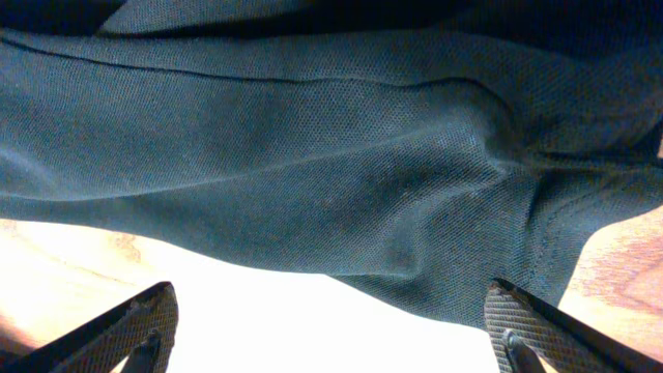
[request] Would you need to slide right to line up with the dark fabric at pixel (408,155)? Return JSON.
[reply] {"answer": true}
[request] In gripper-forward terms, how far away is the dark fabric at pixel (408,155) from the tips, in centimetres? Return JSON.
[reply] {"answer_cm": 3.9}
